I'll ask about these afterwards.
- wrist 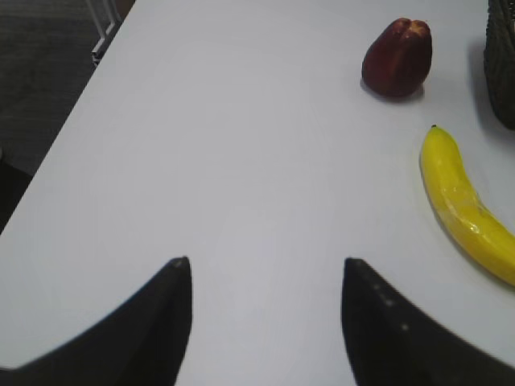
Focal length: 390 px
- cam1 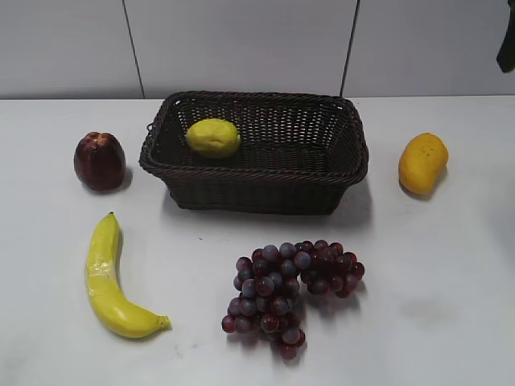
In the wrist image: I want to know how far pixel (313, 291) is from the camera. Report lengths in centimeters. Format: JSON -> {"result_cm": 32.1}
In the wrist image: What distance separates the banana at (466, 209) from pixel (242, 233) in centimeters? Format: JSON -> {"result_cm": 19.0}
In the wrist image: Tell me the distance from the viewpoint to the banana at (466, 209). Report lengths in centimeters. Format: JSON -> {"result_cm": 32.8}
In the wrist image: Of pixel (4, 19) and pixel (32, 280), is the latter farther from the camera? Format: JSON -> {"result": false}
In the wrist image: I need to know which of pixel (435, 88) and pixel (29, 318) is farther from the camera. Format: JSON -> {"result": "pixel (435, 88)"}
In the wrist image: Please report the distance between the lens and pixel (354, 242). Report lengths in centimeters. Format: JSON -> {"result_cm": 34.7}
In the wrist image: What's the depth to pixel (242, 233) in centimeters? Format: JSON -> {"result_cm": 35.7}
